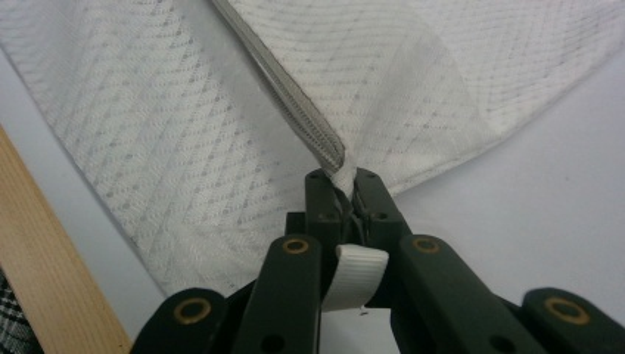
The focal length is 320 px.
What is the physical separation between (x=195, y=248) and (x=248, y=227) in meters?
0.02

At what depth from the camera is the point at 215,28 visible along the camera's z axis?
167 mm

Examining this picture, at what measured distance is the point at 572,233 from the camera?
0.14 meters

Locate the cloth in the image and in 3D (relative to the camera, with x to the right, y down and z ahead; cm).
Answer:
[146, 133], at (-7.7, -2.0, 14.9)

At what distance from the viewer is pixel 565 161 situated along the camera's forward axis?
0.16 metres

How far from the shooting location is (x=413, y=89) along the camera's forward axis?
162 mm

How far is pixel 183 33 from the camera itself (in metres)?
0.17

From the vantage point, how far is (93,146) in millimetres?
145

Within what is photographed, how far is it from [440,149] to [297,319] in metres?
0.12

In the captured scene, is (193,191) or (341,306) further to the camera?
(193,191)

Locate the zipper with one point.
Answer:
(288, 89)

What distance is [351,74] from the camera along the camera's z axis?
6.33 inches

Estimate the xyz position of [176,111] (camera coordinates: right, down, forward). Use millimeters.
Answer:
(-66, -31, 154)

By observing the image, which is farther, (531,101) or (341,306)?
(531,101)

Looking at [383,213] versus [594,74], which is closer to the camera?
[383,213]

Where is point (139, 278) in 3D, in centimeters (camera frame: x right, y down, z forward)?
(-7.1, 4.2, 13.0)

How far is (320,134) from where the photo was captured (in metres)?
0.10

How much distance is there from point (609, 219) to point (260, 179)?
160 mm

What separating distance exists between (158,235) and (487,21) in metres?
0.21
